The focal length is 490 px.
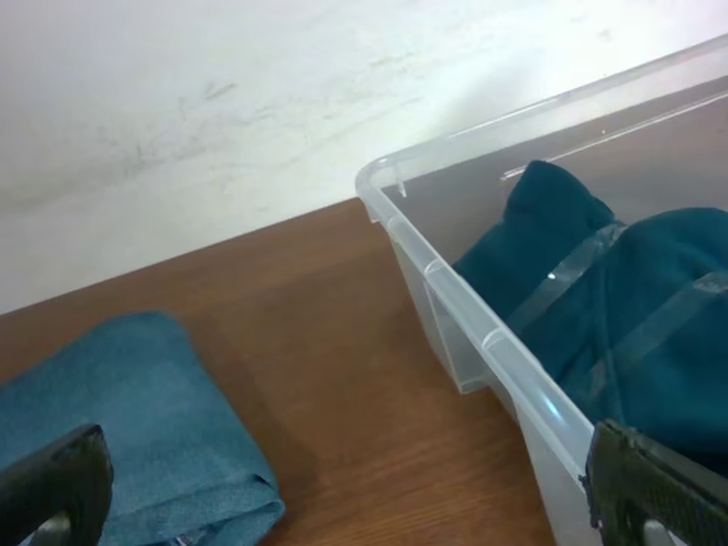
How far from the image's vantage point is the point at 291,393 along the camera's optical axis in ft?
1.168

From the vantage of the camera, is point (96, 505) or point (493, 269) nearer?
point (96, 505)

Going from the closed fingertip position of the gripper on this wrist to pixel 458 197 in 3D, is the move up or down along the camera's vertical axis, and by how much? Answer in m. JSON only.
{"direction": "up", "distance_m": 0.084}

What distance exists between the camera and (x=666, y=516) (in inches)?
2.90

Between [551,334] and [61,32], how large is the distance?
0.543m

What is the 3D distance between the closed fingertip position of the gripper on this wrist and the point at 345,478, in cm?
20.9

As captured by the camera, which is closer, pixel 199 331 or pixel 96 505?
pixel 96 505

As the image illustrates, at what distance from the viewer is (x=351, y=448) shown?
0.302 metres

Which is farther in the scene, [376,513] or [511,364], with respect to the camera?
[376,513]

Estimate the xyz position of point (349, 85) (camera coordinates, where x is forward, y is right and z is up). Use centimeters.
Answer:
(56.4, -1.7, 21.5)

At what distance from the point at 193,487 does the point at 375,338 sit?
0.175m

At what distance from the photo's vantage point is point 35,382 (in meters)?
0.349

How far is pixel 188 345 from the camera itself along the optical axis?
15.10 inches

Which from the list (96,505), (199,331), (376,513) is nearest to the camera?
(96,505)

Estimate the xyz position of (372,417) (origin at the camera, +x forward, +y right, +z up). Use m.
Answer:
(0.318, 0.005, -0.094)

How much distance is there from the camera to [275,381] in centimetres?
37.2

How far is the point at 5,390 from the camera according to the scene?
13.78 inches

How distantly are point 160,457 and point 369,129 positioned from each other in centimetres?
44.1

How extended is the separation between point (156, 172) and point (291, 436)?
0.388 m

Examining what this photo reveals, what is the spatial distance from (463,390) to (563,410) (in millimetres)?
188

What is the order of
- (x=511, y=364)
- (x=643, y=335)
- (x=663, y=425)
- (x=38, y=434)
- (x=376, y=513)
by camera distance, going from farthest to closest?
(x=38, y=434) > (x=376, y=513) > (x=643, y=335) > (x=663, y=425) > (x=511, y=364)

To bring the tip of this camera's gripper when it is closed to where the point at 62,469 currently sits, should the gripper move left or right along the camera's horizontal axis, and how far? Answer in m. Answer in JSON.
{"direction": "left", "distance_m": 0.046}

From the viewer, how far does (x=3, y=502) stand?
0.066m

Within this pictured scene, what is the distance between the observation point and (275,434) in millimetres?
328

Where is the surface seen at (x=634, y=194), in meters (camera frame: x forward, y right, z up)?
(0.358, 0.196, 0.056)

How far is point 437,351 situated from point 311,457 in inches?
4.29

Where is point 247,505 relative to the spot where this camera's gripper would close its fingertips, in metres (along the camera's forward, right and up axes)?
(0.155, -0.057, -0.085)
